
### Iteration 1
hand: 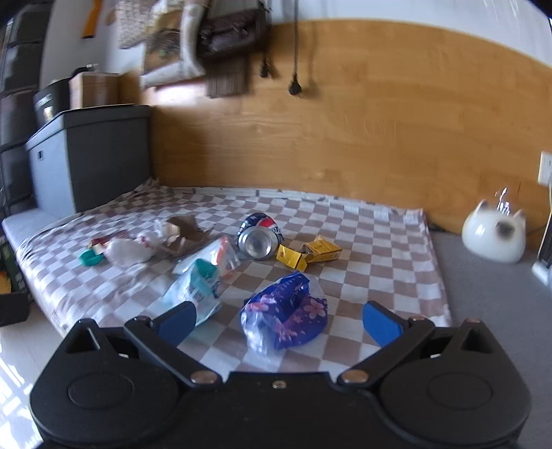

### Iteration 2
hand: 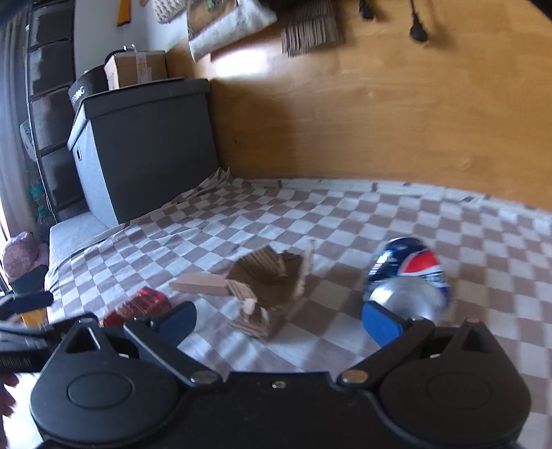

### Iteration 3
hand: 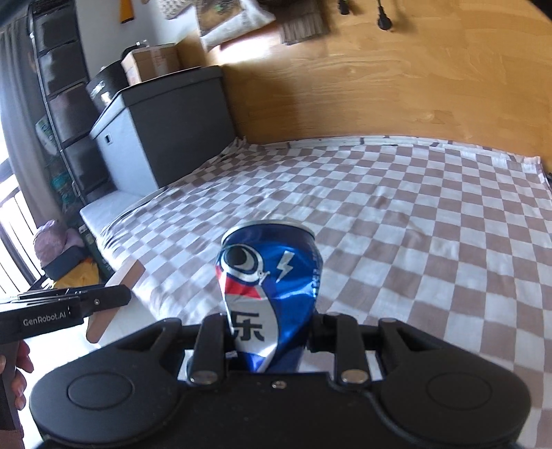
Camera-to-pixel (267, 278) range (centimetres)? 8.9 cm
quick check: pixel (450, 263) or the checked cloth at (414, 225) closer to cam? pixel (450, 263)
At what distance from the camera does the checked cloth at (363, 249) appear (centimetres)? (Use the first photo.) 48.7 cm
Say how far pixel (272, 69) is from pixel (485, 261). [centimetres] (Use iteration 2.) 57.5 cm
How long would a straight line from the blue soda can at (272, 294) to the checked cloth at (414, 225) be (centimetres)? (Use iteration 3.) 31.0 cm
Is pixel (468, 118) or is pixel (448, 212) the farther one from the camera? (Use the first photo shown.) pixel (448, 212)
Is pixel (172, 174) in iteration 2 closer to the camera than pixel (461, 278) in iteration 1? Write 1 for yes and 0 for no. 0
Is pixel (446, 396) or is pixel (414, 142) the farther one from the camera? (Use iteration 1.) pixel (414, 142)
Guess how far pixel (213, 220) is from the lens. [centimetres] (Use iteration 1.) 61.8 cm
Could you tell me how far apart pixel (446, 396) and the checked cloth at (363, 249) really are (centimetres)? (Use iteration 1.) 46.1 cm
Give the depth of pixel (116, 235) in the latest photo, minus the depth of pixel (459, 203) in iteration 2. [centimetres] 16.9 cm
